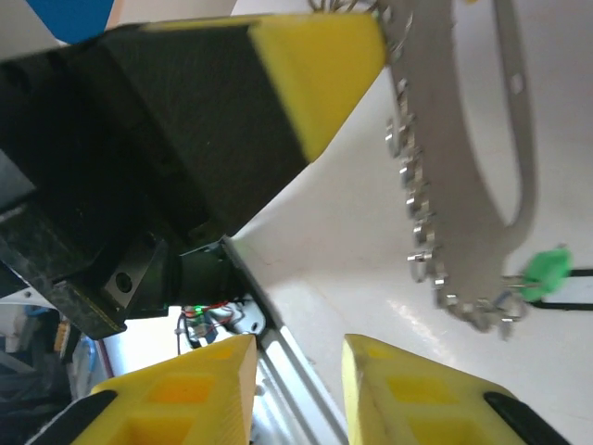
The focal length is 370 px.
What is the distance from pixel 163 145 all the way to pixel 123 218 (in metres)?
0.023

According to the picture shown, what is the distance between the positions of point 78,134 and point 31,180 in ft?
0.068

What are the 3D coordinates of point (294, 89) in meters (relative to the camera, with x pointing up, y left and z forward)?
(0.031, 0.000, 0.085)

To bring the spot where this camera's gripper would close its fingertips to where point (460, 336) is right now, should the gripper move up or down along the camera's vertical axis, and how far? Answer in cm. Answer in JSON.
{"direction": "down", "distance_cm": 4.0}

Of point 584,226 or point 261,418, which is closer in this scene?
point 584,226

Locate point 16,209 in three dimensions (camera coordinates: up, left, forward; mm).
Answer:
(3, 59, 76)

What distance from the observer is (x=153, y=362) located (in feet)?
1.746

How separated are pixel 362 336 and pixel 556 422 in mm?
184

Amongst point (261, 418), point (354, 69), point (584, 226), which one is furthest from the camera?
point (261, 418)

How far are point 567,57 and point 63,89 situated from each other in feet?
0.852

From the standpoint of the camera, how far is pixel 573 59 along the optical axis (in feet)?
0.694

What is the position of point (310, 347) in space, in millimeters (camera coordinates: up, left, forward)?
(-111, -14, 324)

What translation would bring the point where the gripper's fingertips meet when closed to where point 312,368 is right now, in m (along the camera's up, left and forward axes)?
(-0.095, -0.015, 0.226)

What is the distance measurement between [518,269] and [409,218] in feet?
0.263

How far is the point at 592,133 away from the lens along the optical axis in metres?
0.201

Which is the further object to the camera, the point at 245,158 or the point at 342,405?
the point at 342,405

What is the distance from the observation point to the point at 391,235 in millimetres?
281

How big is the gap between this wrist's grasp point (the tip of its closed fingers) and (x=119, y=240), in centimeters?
5.7

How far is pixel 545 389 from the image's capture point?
200 mm

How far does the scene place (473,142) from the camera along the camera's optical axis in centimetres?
24.6

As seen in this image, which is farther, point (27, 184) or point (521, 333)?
point (521, 333)

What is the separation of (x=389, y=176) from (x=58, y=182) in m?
0.246

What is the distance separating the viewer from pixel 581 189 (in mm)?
201

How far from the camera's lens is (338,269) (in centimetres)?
31.4

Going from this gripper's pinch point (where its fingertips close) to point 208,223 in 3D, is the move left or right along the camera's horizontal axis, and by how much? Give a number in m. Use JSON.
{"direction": "left", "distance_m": 0.028}

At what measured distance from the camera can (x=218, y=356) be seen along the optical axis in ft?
0.256

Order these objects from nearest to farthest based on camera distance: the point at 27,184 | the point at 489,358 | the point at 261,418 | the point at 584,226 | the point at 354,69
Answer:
the point at 27,184
the point at 354,69
the point at 584,226
the point at 489,358
the point at 261,418
